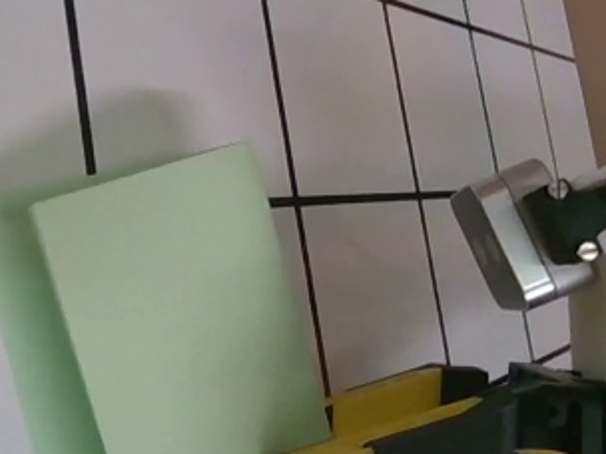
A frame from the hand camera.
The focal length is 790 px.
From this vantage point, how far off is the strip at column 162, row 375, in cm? 21.4
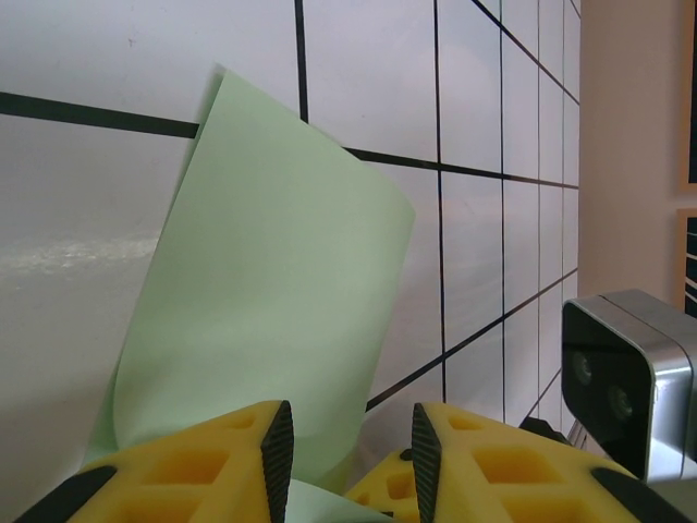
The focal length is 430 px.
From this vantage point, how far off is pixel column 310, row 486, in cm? 13.8
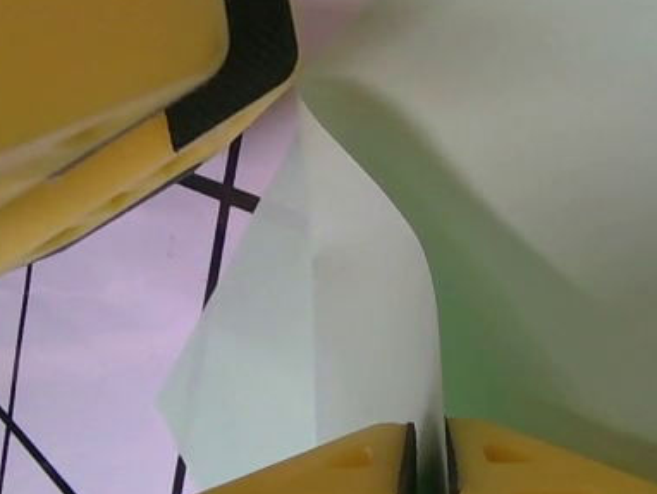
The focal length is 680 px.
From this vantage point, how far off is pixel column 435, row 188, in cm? 11.1
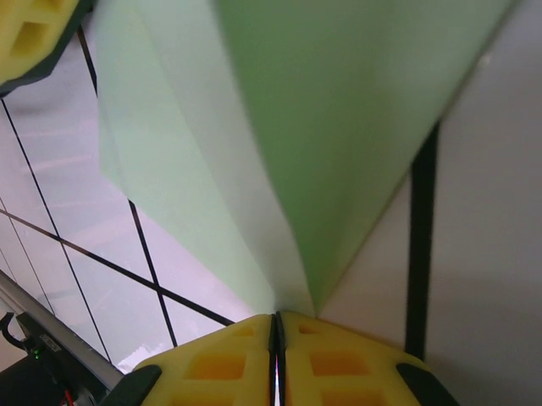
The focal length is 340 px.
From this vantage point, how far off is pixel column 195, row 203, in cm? 9.8
